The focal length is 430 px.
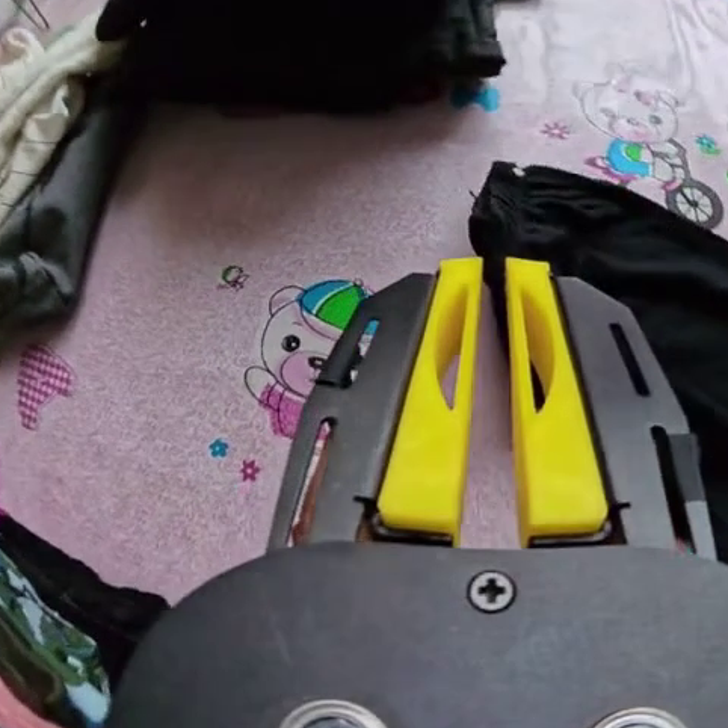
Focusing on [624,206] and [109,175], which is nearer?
[624,206]

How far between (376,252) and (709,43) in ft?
1.751

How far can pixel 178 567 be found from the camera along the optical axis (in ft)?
1.136

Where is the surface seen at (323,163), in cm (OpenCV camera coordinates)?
(-4.6, -19.1, 38.8)

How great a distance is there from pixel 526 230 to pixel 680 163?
0.634 ft

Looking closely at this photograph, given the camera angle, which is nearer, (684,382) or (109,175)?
(684,382)

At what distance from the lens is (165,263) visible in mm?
408

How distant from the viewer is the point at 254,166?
16.06 inches

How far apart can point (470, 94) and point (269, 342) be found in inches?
12.44

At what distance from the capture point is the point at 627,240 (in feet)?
0.986

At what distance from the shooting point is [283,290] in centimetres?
36.9

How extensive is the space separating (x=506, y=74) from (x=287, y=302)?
33.1 centimetres

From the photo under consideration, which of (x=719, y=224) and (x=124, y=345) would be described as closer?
(x=719, y=224)

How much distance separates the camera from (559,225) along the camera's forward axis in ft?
1.037

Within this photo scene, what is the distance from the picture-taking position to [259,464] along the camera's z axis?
345 mm

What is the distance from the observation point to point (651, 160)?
311mm

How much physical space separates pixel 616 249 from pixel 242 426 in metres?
0.346

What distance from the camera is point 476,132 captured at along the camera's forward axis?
358 millimetres

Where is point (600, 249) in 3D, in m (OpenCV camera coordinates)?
(0.195, -0.091, 0.306)

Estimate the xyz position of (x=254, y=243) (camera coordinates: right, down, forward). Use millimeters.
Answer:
(-105, -107, 387)

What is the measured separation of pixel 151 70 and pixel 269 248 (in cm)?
25.8
